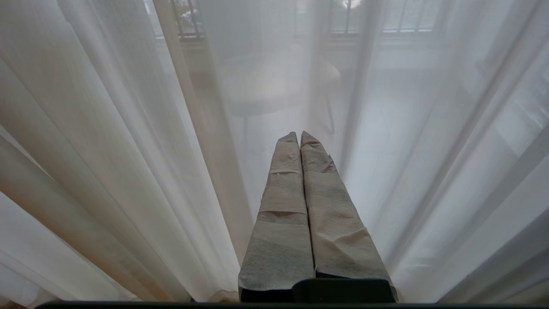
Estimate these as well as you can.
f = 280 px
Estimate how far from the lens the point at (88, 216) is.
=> 52.7 cm.
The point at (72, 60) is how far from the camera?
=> 37.3 cm.
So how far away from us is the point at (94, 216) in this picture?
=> 53.8 cm.
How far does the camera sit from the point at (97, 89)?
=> 41.0 cm.
